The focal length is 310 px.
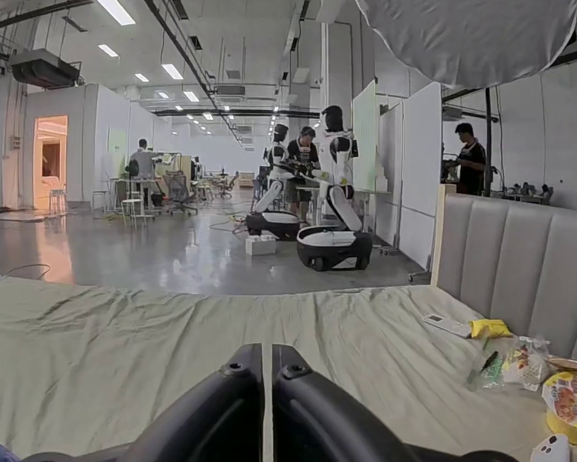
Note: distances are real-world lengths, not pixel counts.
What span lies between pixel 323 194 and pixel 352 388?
259.9cm

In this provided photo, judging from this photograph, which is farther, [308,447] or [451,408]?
[451,408]

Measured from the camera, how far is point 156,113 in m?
6.871

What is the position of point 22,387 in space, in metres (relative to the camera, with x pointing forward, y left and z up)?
(0.407, 0.503, -0.313)

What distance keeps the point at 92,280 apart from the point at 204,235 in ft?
6.670

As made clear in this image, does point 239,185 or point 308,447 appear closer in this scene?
point 308,447

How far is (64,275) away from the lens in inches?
99.08

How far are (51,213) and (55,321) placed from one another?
6.134 m

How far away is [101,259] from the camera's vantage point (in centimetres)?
308.0

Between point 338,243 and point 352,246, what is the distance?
131 millimetres

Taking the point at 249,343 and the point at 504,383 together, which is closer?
the point at 504,383

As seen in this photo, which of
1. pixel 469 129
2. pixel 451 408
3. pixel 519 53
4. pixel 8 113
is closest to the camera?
pixel 451 408

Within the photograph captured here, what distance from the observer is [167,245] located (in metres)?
3.860

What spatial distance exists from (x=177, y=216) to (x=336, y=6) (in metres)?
4.715

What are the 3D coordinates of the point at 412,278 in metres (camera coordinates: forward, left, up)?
(2.651, -1.106, -0.429)

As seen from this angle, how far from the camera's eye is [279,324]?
0.824 metres

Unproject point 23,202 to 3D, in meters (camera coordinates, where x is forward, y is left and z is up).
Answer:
(5.509, 6.131, 0.574)

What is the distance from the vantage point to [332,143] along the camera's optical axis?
276.9 centimetres

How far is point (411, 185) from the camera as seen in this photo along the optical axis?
10.341ft

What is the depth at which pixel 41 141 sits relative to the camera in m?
5.601

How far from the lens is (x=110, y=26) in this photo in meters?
5.169

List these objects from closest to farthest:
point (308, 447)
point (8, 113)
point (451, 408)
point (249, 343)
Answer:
1. point (308, 447)
2. point (451, 408)
3. point (249, 343)
4. point (8, 113)

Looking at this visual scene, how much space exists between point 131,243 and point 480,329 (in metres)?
4.097
